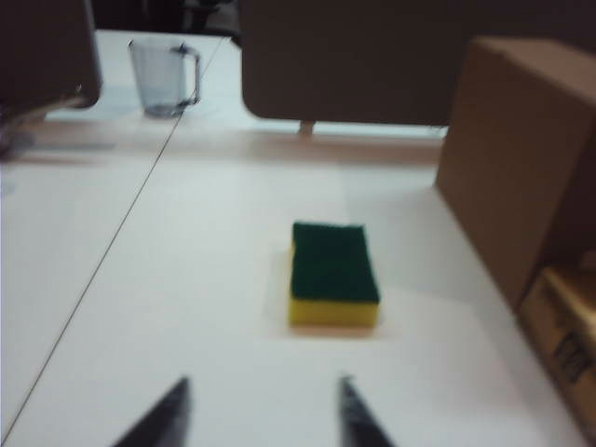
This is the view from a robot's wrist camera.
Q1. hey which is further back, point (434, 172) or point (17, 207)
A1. point (434, 172)

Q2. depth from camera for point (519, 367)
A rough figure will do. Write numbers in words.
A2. thirty-two centimetres

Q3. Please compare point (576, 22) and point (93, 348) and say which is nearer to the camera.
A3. point (93, 348)

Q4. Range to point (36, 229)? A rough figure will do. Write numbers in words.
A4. forty-two centimetres

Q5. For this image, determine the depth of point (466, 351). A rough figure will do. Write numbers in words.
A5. thirty-three centimetres

